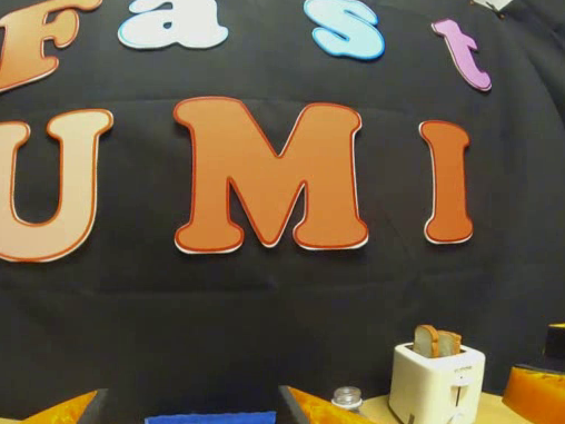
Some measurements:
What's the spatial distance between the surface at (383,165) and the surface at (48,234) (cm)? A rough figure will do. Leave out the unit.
67
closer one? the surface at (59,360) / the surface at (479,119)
surface at (59,360)
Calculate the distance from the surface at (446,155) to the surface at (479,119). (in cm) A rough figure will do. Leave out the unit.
21
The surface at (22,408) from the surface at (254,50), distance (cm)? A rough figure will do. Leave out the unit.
100
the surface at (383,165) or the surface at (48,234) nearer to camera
surface at (48,234)
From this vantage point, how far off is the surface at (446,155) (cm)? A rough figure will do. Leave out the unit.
76
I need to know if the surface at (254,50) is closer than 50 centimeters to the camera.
No
